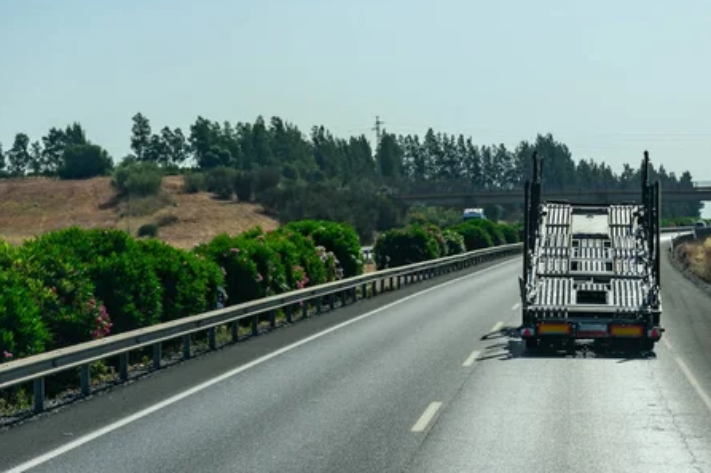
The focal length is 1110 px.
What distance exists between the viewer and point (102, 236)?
2004cm

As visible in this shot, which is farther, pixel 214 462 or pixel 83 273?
pixel 83 273

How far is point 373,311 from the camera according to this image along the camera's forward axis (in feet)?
95.9

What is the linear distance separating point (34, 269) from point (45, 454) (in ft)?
21.4

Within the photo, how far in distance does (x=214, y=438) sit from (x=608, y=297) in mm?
9686

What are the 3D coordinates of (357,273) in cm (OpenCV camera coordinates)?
(8, 128, 3862)

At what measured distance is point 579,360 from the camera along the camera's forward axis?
18.3m

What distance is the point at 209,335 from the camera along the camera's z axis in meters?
20.0

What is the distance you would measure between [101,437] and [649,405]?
6.55m

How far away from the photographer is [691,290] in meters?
39.6

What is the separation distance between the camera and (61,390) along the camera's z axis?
1587 cm

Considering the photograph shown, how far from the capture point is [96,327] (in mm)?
17024

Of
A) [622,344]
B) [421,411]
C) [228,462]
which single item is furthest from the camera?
[622,344]

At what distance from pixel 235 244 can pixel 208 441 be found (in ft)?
52.4

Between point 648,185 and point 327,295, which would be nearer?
point 648,185

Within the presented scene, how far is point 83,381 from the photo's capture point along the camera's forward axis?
1459 centimetres

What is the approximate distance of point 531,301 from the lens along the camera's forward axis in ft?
61.9

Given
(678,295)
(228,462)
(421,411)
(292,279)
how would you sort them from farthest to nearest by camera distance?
1. (678,295)
2. (292,279)
3. (421,411)
4. (228,462)

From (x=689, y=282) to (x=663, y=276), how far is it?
4.54 metres

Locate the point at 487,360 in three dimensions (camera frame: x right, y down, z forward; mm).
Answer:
(2145, 2028, 18045)

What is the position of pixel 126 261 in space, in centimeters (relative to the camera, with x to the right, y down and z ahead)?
(-387, 43, 1878)

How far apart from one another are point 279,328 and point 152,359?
6.32 m

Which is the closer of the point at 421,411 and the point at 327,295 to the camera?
the point at 421,411
